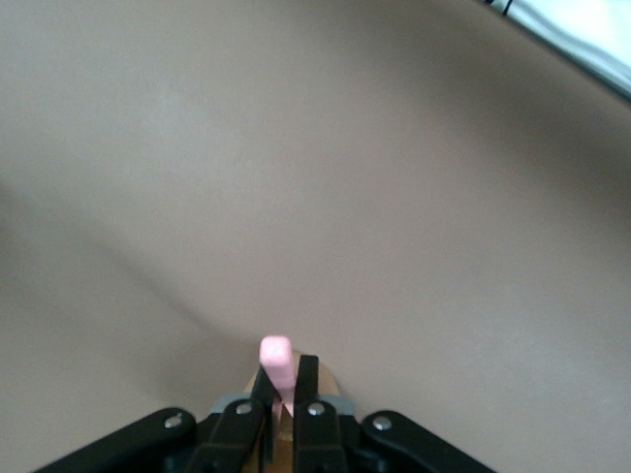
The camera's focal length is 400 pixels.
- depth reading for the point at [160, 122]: 36.4 cm.
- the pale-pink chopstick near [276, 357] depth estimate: 11.1 cm.
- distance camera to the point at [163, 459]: 10.2 cm.
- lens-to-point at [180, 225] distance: 35.7 cm.
